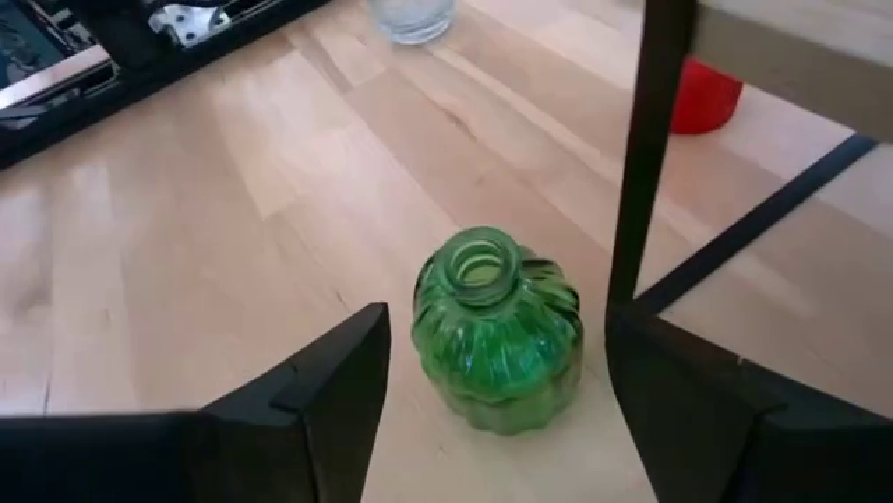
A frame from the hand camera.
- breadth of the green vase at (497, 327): 6 cm.
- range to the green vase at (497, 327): 15 cm.
